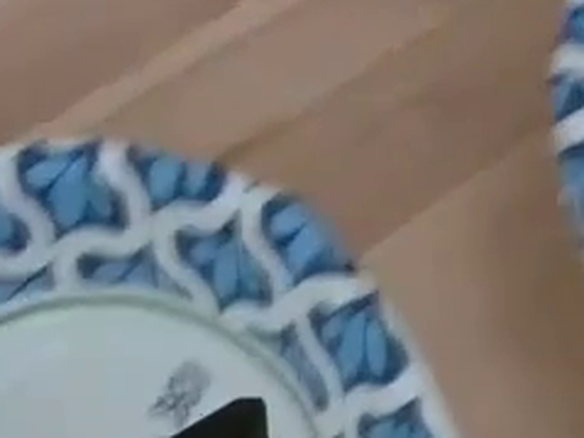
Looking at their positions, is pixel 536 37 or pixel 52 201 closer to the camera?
pixel 52 201

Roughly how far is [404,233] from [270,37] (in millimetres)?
85

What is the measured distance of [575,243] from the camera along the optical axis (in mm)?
236

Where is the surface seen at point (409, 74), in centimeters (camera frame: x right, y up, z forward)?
(4.0, 4.8, 26.8)

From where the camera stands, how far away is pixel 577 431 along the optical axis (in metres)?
0.215

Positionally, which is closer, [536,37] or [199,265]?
[199,265]

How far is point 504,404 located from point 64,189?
13.3 cm

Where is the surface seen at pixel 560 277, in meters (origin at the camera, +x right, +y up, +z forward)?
(0.082, -0.018, 0.233)

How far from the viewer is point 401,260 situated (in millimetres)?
240

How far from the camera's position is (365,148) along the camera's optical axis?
259mm

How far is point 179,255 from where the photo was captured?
0.214 metres

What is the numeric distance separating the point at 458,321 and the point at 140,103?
12.5cm

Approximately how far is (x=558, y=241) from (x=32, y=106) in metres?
0.174

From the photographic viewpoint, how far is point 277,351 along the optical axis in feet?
0.689

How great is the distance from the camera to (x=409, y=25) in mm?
276

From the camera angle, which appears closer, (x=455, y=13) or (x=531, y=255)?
(x=531, y=255)

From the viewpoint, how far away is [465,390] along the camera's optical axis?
0.223m

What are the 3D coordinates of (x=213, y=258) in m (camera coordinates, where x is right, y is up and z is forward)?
(-0.020, -0.011, 0.210)

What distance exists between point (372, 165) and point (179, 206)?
0.075 metres

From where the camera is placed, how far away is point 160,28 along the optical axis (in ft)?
0.925

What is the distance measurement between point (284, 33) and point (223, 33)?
2.1 centimetres
